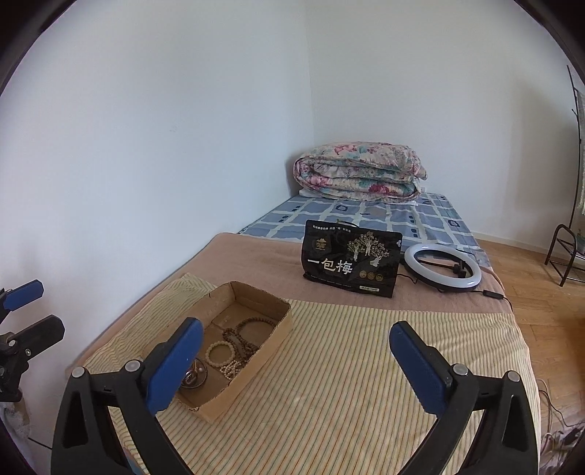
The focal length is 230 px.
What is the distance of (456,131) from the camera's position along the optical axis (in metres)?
1.10

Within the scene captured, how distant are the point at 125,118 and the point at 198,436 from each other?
2.299ft

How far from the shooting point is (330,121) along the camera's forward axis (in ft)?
4.73

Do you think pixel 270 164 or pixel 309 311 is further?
pixel 270 164

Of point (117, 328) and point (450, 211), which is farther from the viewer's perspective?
point (450, 211)

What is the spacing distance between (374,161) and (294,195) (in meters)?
0.55

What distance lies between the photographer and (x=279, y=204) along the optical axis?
48.21 inches

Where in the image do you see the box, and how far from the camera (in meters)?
[256,365], 0.328 meters

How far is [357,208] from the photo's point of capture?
1091mm

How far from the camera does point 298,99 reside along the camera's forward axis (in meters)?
1.22

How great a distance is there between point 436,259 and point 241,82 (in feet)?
3.30

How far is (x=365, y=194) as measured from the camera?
1168 mm

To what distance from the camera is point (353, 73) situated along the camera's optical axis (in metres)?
1.19

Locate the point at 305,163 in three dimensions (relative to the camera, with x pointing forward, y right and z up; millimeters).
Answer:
(1189, 67, 503)

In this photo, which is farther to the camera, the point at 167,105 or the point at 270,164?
the point at 270,164

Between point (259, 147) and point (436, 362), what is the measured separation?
1064mm

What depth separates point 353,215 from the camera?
0.98m

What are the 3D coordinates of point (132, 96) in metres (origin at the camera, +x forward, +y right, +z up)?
(0.366, -0.424, 0.414)
